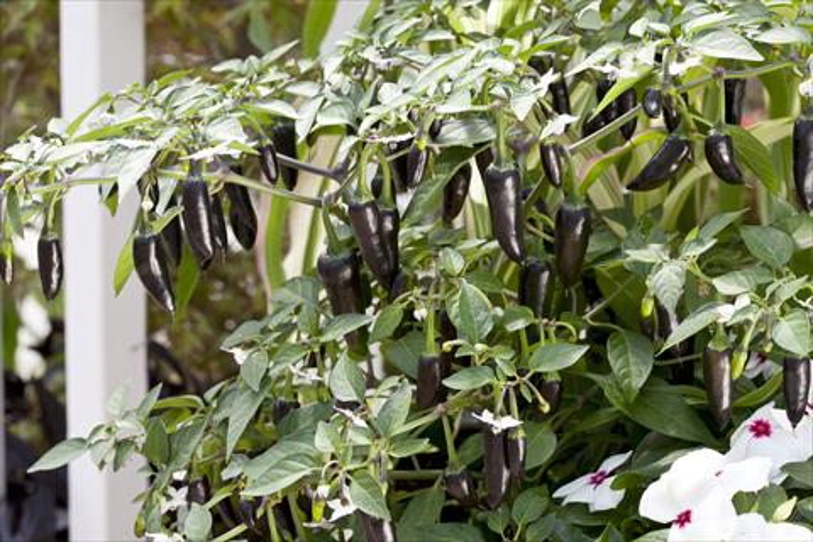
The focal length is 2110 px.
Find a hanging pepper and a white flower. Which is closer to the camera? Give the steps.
Hanging pepper: pixel (507, 209), depth ≈ 120.0 cm
White flower: pixel (595, 486), depth ≈ 134.4 cm
Comparison: 120.0 < 134.4
Closer to the camera: hanging pepper
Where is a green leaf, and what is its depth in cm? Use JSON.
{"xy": [630, 361], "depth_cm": 130.5}
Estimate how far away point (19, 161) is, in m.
1.29
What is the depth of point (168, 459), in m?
1.35
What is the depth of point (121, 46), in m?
1.75
